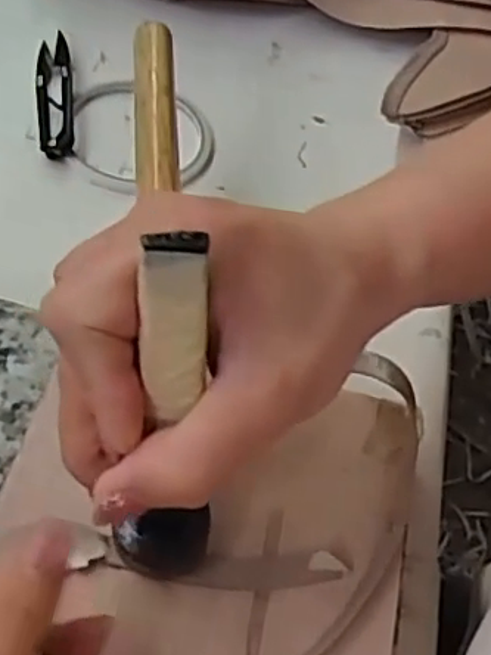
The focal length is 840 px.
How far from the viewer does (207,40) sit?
0.527m

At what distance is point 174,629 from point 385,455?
0.110 metres

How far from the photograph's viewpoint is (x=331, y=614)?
30.2cm

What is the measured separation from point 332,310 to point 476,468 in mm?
1061

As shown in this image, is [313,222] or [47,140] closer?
[313,222]

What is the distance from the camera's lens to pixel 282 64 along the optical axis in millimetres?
530

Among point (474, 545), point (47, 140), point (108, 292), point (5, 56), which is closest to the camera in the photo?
point (108, 292)

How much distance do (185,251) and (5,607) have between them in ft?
0.360

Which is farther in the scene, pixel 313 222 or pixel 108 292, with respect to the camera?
pixel 313 222

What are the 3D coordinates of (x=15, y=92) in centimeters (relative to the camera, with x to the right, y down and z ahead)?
(-13.1, -13.4, 46.7)

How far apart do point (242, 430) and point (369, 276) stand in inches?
2.36

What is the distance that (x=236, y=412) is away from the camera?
0.228 m

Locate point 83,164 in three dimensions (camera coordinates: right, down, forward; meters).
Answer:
(-0.086, -0.086, 0.437)

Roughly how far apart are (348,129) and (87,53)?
163 mm

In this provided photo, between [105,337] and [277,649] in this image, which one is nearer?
[105,337]

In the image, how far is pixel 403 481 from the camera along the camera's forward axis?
0.340m

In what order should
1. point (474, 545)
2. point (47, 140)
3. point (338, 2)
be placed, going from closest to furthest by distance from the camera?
point (47, 140) → point (338, 2) → point (474, 545)

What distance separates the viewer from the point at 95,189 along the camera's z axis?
433mm

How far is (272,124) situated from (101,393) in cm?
31.1

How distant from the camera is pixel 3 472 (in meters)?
0.310

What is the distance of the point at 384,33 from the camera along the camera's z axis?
1.795 ft

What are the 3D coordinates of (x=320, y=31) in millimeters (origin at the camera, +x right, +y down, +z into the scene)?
(49, -194, 543)

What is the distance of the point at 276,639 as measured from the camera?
0.295 meters
